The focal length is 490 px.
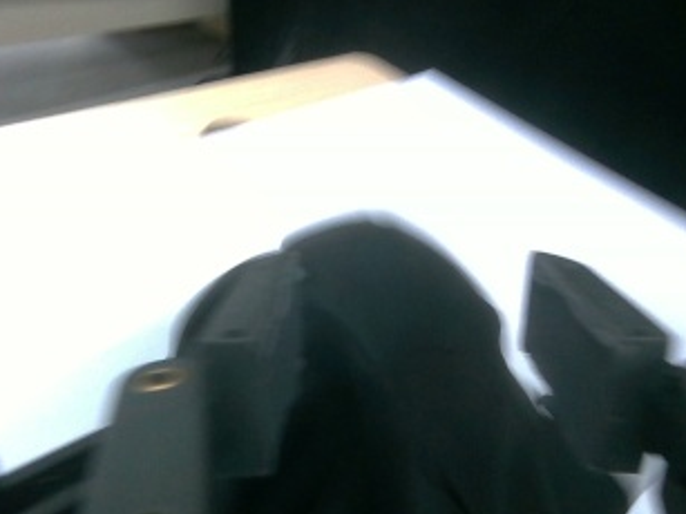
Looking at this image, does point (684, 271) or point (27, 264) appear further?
point (684, 271)

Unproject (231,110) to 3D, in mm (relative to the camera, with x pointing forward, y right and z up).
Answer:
(452, -102, 134)

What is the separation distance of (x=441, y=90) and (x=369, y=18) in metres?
0.839

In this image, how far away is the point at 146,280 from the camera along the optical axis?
0.273 meters

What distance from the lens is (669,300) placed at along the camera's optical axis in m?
0.345

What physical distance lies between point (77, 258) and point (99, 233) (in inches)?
0.85

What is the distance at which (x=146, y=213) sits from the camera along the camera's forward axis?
0.310m

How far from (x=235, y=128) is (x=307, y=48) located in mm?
1175

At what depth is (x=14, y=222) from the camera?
28.5cm

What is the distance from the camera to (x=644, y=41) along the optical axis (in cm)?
76.2

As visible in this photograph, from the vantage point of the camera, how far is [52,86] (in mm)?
1542

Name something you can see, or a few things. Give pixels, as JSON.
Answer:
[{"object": "cloth", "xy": [385, 372]}]

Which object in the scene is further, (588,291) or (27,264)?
(27,264)

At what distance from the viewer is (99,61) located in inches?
66.66

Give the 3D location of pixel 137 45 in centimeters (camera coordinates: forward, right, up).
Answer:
(182.8, -75.7, 78.0)

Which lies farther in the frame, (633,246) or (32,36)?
(32,36)

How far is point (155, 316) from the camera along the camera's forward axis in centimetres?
25.7

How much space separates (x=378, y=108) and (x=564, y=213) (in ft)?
0.654
